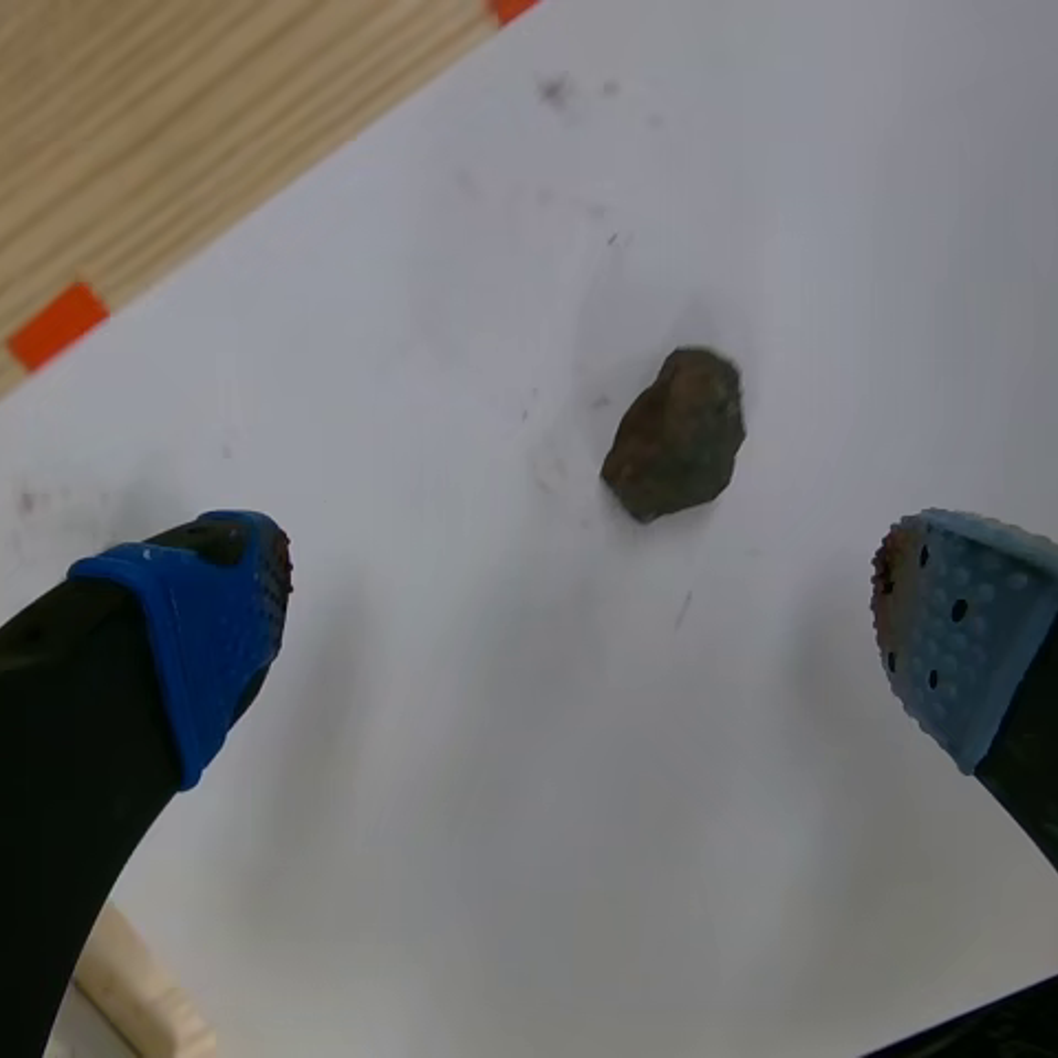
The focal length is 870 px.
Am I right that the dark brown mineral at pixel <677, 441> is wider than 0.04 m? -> No
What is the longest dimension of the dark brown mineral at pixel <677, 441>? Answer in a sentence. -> That's around 0.028 m.
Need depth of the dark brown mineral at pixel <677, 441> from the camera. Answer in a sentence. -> The camera is 0.133 m from the dark brown mineral at pixel <677, 441>.
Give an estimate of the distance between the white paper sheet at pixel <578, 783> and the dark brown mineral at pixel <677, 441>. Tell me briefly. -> Best guess: 0.074 m.
